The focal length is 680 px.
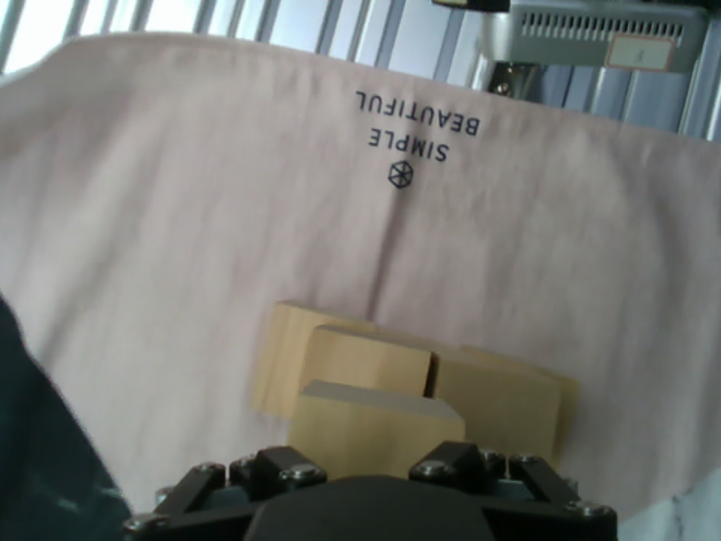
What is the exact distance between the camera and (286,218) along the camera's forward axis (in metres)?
0.439

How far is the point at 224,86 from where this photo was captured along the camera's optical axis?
43.8 cm

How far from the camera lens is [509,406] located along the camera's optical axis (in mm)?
319

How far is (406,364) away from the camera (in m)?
0.320

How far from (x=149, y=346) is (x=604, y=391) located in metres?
0.293

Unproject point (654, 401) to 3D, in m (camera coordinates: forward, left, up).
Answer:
(0.437, -0.190, -0.085)

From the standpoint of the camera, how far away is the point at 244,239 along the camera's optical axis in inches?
17.27

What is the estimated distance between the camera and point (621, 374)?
43.7cm

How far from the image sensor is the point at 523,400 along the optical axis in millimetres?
320

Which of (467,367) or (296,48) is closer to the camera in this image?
(467,367)

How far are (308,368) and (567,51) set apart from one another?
0.179 metres

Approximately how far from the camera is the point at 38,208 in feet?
1.435

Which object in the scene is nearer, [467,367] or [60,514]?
[467,367]

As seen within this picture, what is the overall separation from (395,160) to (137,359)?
0.682 ft

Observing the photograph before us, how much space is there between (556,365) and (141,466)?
0.271m

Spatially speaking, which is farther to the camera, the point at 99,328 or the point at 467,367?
the point at 99,328

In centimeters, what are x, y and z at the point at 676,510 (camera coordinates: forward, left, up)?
(43.4, -20.3, -15.4)

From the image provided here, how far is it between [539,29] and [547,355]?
0.783ft

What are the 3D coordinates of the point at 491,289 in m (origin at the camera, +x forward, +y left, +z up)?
(0.439, -0.086, -0.012)

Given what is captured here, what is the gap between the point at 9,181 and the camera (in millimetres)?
438

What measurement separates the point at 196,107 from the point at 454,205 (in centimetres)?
17.8
